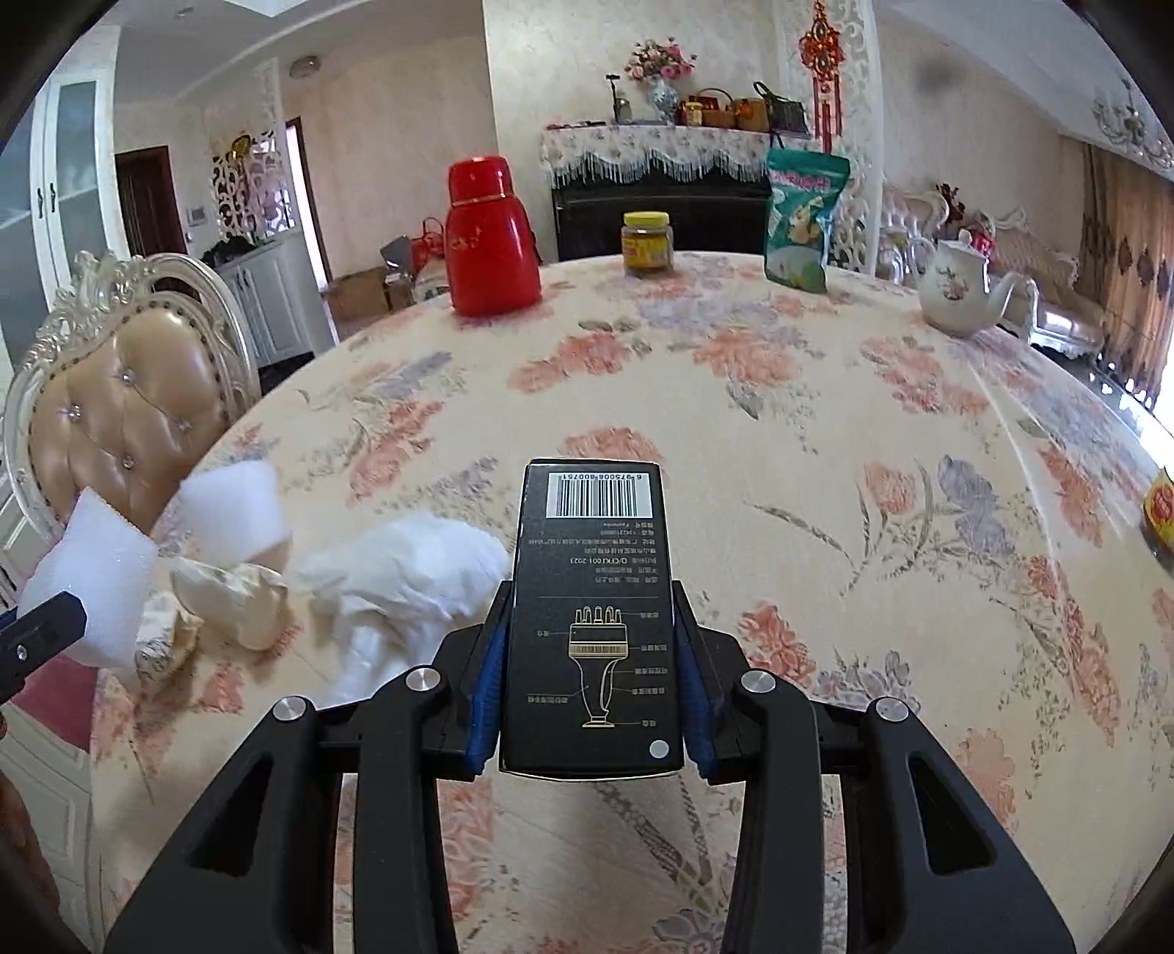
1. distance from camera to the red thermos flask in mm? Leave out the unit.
554
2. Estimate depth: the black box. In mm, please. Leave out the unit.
87
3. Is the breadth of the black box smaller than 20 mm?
no
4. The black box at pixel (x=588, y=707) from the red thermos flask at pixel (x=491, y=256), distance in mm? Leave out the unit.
604
